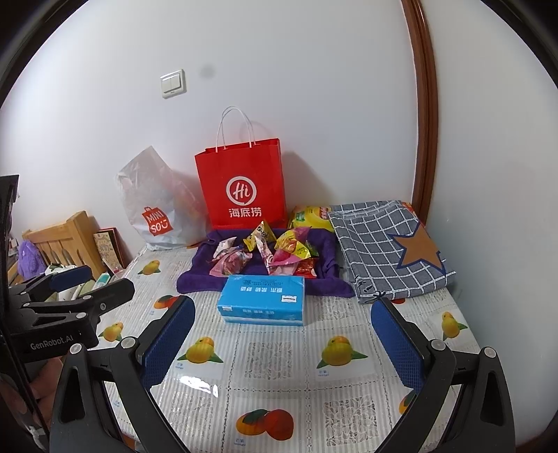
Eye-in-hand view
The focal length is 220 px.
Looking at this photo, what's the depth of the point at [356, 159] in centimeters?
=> 62.1 centimeters
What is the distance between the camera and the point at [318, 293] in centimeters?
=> 43.4 centimeters
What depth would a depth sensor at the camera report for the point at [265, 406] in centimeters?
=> 24.7 centimeters
